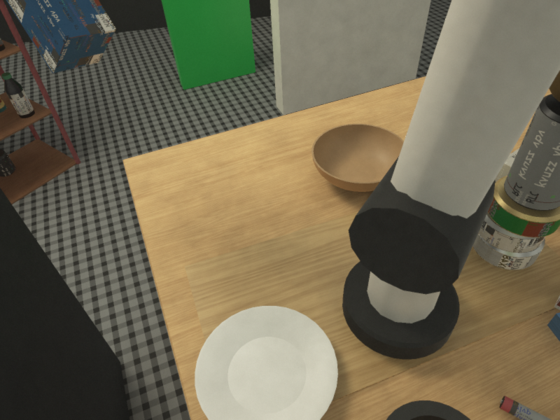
[request] distance camera the bowl near column 355, row 155
Use millimeters.
[reply] Maybe 752 millimeters.
[request] distance camera the battery near column 520, row 410
Use millimeters.
[reply] Maybe 436 millimeters.
[request] distance camera the plate near column 266, row 367
Use millimeters.
[reply] Maybe 488 millimeters.
